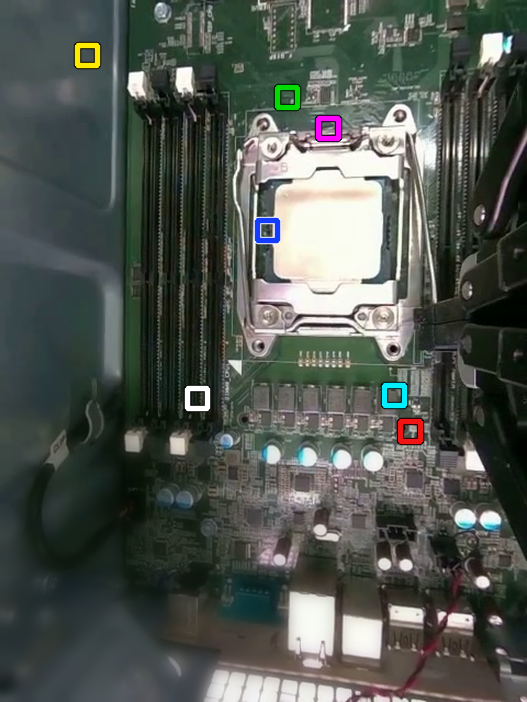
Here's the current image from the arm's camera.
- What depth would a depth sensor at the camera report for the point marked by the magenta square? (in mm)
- 176 mm
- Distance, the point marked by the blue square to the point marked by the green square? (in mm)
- 58 mm
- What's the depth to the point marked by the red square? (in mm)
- 178 mm
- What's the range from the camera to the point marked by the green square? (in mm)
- 182 mm
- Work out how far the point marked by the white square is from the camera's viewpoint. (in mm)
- 190 mm
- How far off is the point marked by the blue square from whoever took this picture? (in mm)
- 182 mm
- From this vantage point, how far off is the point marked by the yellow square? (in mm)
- 169 mm
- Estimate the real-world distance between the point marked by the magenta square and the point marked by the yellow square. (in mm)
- 99 mm
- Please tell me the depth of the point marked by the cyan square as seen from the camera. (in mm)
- 170 mm
